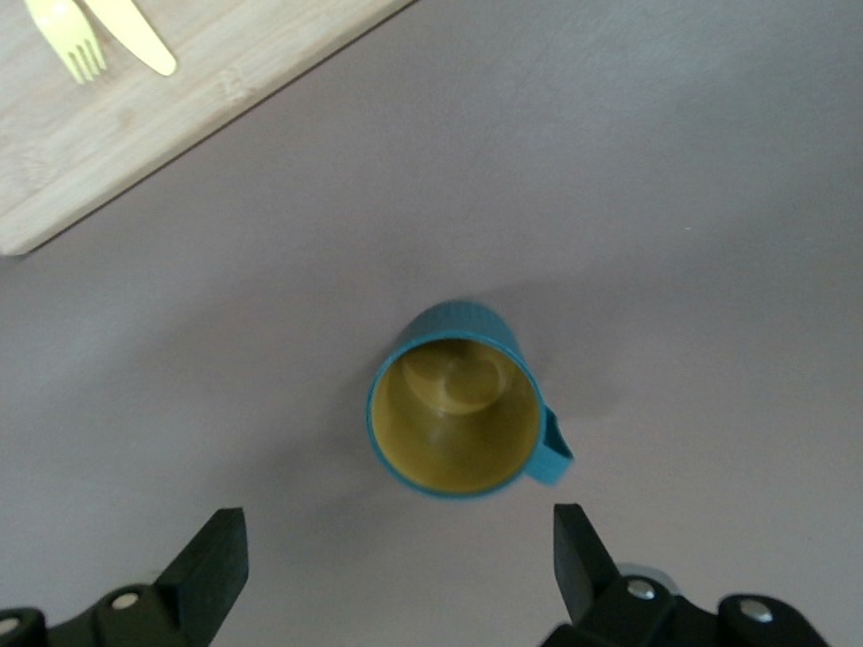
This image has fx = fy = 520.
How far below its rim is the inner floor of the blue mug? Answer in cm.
9.7

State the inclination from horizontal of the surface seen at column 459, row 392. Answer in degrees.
3

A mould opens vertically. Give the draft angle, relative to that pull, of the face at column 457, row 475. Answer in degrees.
4

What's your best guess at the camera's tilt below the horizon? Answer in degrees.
77

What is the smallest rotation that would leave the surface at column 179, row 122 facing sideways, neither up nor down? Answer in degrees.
83

